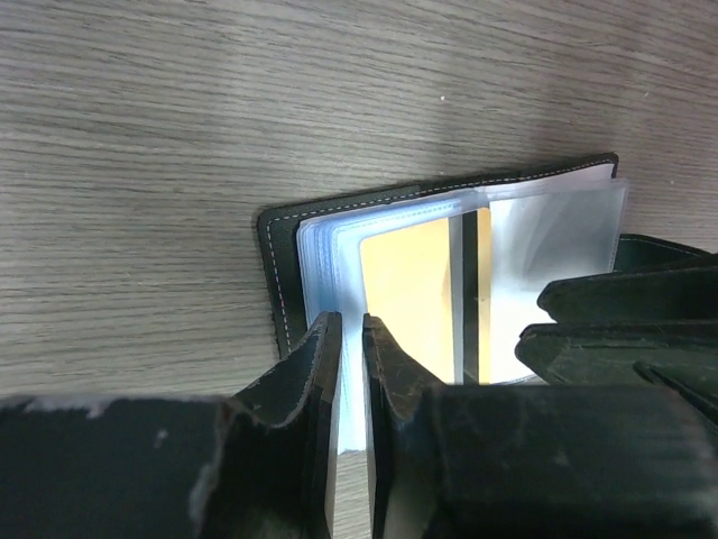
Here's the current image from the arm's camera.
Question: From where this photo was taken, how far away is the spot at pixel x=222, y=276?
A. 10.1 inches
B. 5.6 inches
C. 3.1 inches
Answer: B

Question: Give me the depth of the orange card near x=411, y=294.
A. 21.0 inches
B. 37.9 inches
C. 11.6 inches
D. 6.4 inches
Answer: D

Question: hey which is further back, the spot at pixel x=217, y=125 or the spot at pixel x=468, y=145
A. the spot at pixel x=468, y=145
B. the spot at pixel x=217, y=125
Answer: A

